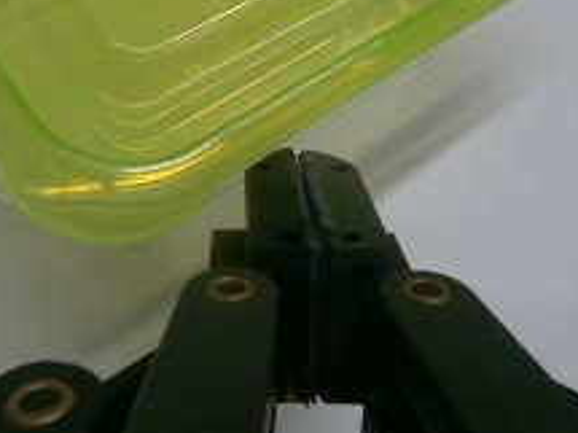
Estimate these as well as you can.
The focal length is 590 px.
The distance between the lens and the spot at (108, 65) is 5.7 inches.
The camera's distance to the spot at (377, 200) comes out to 6.0 inches.
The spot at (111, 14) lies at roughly 5.9 inches from the camera.
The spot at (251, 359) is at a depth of 2.5 inches.
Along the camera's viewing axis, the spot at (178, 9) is 6.2 inches out.
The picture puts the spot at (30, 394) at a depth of 2.3 inches.
